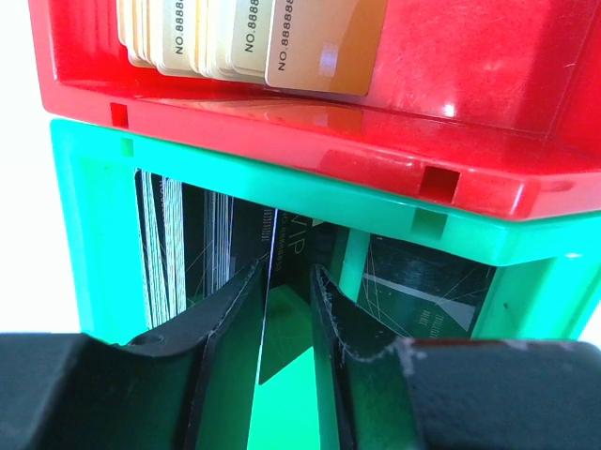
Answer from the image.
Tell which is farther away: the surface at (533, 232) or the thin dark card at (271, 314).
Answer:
the thin dark card at (271, 314)
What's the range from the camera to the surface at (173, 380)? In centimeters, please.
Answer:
about 4.8cm
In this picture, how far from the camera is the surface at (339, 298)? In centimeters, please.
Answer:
about 10.4cm
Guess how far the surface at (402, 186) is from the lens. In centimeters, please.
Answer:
about 9.5cm
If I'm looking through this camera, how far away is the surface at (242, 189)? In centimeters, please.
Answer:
about 11.4cm
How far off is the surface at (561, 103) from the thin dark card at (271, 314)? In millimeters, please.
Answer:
about 148mm
